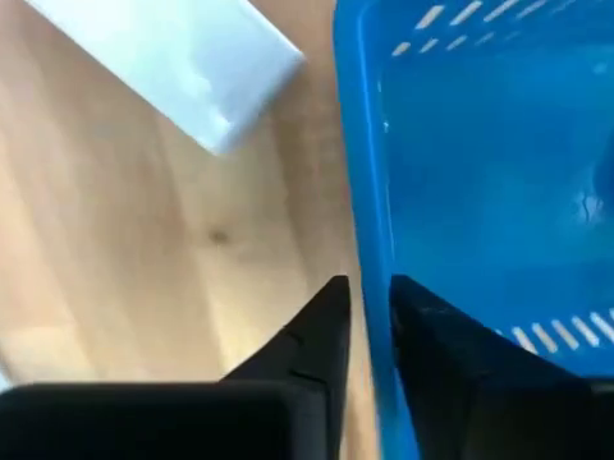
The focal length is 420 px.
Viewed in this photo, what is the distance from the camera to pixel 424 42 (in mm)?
108

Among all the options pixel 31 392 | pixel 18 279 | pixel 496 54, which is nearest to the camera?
pixel 31 392

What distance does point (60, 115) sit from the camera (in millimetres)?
121

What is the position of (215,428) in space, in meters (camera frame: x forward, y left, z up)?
(0.037, 0.008, -0.017)

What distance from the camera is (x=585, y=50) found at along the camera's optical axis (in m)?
0.112

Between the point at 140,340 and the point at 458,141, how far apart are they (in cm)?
12.1

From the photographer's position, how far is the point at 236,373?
6.3 centimetres

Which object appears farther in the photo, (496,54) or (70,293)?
(70,293)

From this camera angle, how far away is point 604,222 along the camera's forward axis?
0.128m

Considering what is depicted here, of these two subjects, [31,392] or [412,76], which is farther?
[412,76]

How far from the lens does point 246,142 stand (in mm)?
124

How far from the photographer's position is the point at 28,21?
114 millimetres

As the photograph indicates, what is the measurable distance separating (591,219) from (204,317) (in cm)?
13.1

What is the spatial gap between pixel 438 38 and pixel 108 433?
0.111 m

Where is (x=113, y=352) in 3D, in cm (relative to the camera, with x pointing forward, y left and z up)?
(14.5, 6.5, -4.1)

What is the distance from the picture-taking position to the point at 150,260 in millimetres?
135

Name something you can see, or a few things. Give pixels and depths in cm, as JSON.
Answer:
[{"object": "white block", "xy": [174, 51], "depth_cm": 10.3}]

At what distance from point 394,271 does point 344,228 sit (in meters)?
0.021
